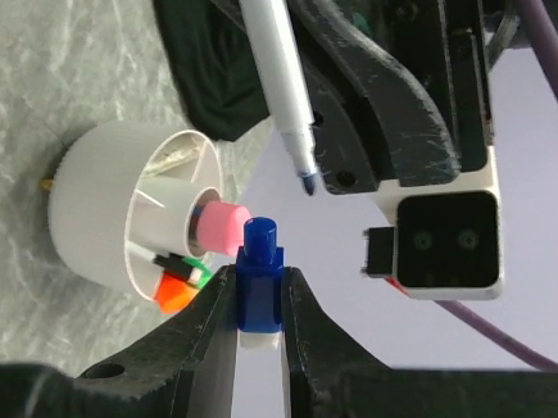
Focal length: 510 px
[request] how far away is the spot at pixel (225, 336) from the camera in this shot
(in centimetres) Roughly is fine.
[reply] That's 11 cm.
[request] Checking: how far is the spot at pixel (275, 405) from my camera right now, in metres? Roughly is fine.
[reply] About 0.62 m.
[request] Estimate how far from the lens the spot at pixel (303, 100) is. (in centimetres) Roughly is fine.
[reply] It's 12 cm away.
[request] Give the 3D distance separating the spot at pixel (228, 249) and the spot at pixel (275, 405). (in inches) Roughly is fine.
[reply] About 12 in apart.
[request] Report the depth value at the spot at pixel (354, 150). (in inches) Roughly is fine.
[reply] It's about 7 in away.
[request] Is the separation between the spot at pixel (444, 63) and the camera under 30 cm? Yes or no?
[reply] yes
